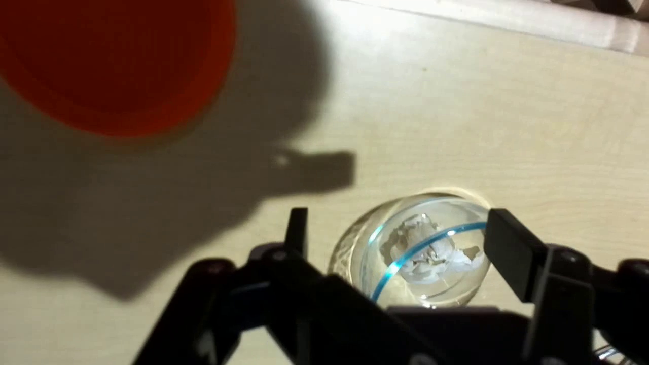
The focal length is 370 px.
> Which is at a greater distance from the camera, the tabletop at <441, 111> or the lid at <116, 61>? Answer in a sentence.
Of the pair the tabletop at <441, 111> and the lid at <116, 61>, the one farther out is the tabletop.
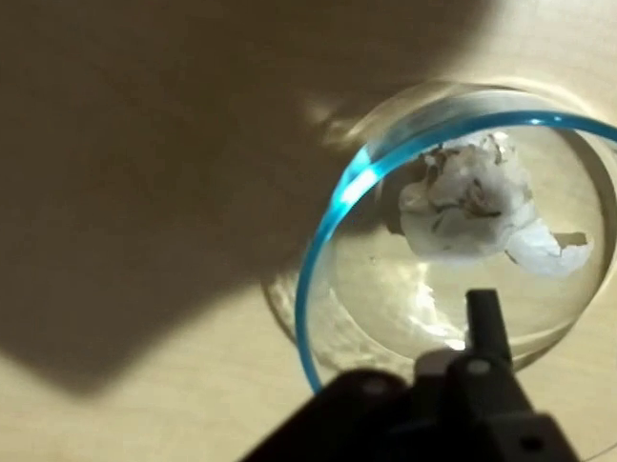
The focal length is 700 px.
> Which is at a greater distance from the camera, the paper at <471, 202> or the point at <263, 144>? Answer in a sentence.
Of the pair the paper at <471, 202> and the point at <263, 144>, the one farther out is the point at <263, 144>.
